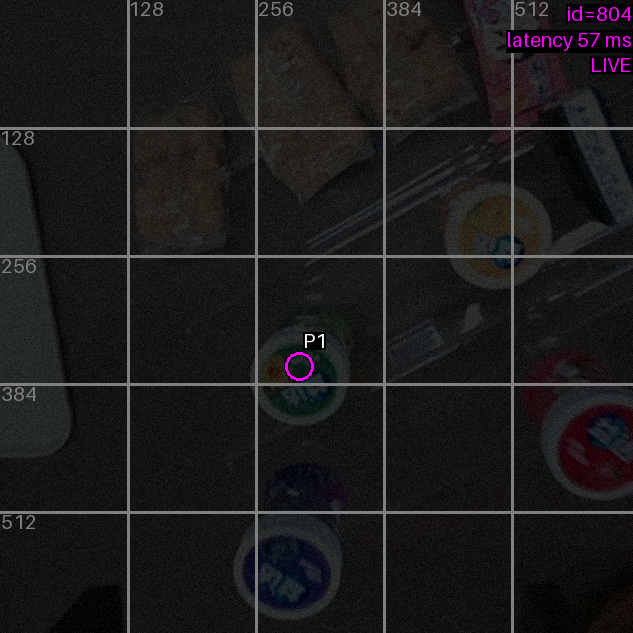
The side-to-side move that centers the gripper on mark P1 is 3.2 cm left.
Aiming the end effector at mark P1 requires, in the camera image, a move up.
